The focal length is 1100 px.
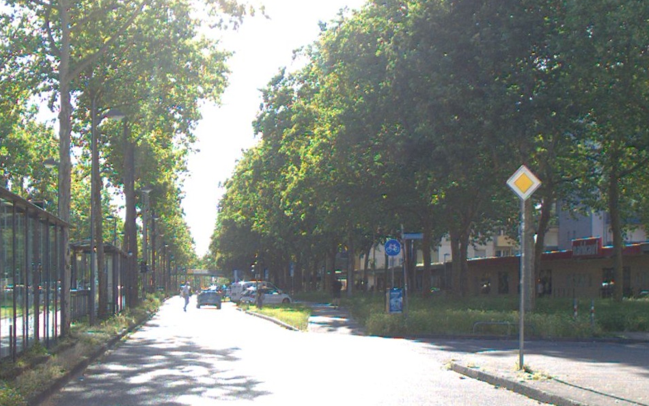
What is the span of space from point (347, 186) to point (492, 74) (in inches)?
567

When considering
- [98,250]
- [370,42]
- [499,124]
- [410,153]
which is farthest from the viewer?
[370,42]

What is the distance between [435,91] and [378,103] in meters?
10.6

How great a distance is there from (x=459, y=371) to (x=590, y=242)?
63.9 meters

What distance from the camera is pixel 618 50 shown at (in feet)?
122

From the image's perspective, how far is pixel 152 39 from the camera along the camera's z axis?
33.1 m

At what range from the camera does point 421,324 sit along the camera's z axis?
118ft

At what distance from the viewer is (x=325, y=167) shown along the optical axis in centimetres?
5240

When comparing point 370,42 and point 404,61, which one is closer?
point 404,61

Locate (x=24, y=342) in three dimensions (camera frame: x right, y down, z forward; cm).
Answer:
(-471, 207, 1690)

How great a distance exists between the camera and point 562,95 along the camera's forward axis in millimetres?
38107

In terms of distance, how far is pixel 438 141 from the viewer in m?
44.2

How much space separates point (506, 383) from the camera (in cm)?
1733

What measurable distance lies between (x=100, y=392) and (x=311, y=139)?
161ft

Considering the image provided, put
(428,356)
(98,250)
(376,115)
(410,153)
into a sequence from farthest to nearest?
(376,115)
(410,153)
(98,250)
(428,356)

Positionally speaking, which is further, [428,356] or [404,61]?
[404,61]

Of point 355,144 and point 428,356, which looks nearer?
point 428,356

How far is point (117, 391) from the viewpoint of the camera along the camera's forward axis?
1553 cm

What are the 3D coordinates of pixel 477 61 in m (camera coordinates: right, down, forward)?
(5.46, -4.80, 40.77)

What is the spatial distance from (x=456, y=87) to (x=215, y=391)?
2586 centimetres

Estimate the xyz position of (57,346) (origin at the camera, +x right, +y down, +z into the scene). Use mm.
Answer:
(-5107, 2618, 20648)

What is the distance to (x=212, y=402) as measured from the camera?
14315 mm

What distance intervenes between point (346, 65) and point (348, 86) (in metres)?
9.08
